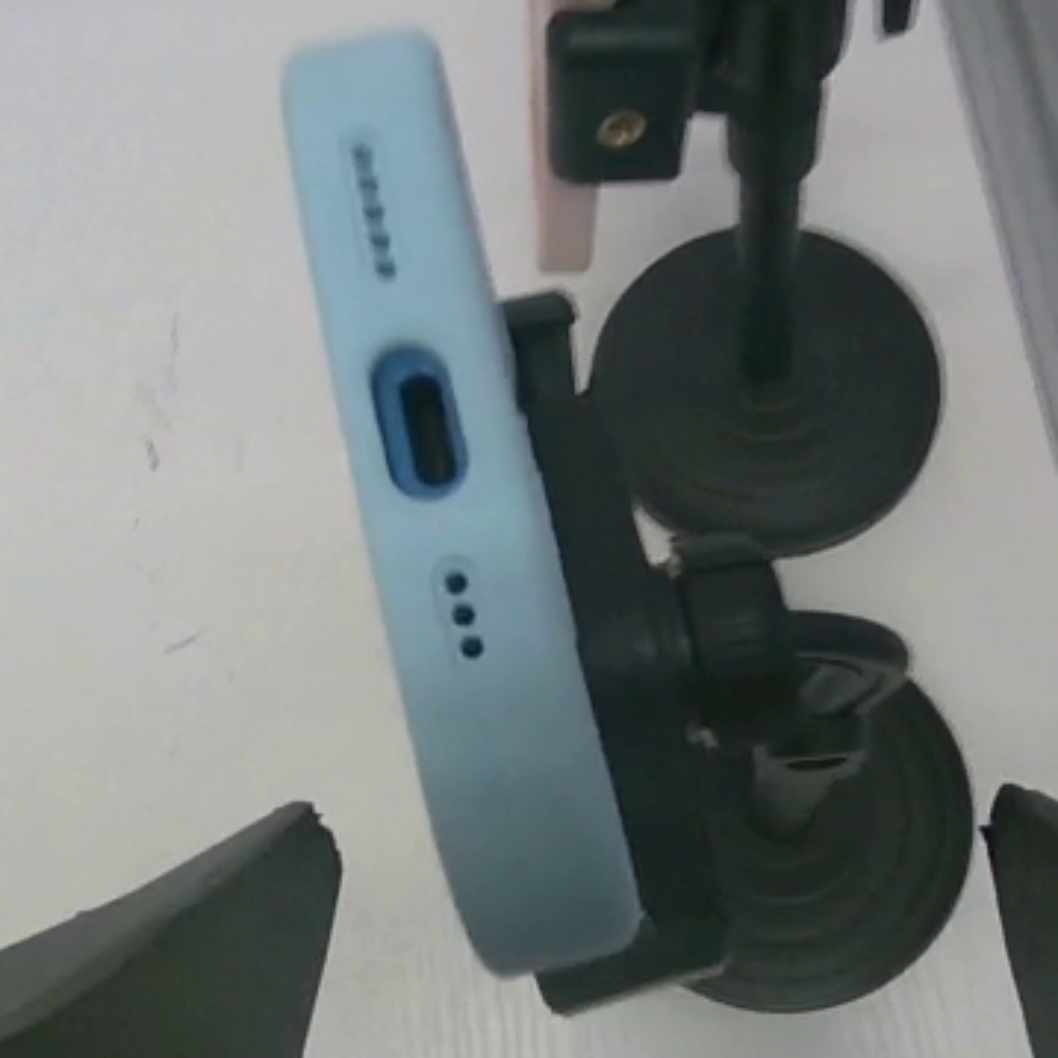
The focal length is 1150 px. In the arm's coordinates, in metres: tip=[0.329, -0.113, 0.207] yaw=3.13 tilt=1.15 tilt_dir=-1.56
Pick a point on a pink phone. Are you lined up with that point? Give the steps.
Pink phone: pixel (561, 213)
Going straight down, the gripper lands at: (706, 921)
Error right in the picture ≈ -0.024 m
Error up in the picture ≈ 0.132 m
Picture right, in the arm's axes = (cos(yaw), sin(yaw)) = (cos(3.13), sin(3.13)) = (-1.000, 0.012)
Picture up, in the arm's axes = (-sin(yaw), cos(yaw)) = (-0.012, -1.000)
Move = error right × picture right + error up × picture up = -0.024 × (-1.000, 0.012) + 0.132 × (-0.012, -1.000) = (0.022, -0.132) m
New position = tip + move = (0.329, -0.113) + (0.022, -0.132) = (0.351, -0.245) m
Distance to move = √(0.022² + (-0.132)²) = 0.134 m
Lined up (within 0.02 m)? 0.134 ≥ 0.02, so no
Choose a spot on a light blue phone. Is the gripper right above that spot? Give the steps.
Light blue phone: pixel (455, 523)
Going straight down, the gripper lands at: (706, 921)
Error right in the picture ≈ -0.019 m
Error up in the picture ≈ 0.027 m
Picture right, in the arm's axes = (cos(yaw), sin(yaw)) = (cos(3.13), sin(3.13)) = (-1.000, 0.012)
Picture up, in the arm's axes = (-sin(yaw), cos(yaw)) = (-0.012, -1.000)
Move = error right × picture right + error up × picture up = -0.019 × (-1.000, 0.012) + 0.027 × (-0.012, -1.000) = (0.019, -0.027) m
New position = tip + move = (0.329, -0.113) + (0.019, -0.027) = (0.348, -0.140) m
Distance to move = √(0.019² + (-0.027)²) = 0.033 m
Lined up (within 0.02 m)? 0.033 ≥ 0.02, so no
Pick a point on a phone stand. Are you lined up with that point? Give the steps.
Phone stand: pixel (758, 694)
Going straight down, the gripper lands at: (706, 921)
Error right in the picture ≈ 0.013 m
Error up in the picture ≈ 0.023 m
Picture right, in the arm's axes = (cos(yaw), sin(yaw)) = (cos(3.13), sin(3.13)) = (-1.000, 0.012)
Picture up, in the arm's axes = (-sin(yaw), cos(yaw)) = (-0.012, -1.000)
Move = error right × picture right + error up × picture up = 0.013 × (-1.000, 0.012) + 0.023 × (-0.012, -1.000) = (-0.013, -0.023) m
New position = tip + move = (0.329, -0.113) + (-0.013, -0.023) = (0.316, -0.136) m
Distance to move = √((-0.013)² + (-0.023)²) = 0.026 m
Lined up (within 0.02 m)? 0.026 ≥ 0.02, so no
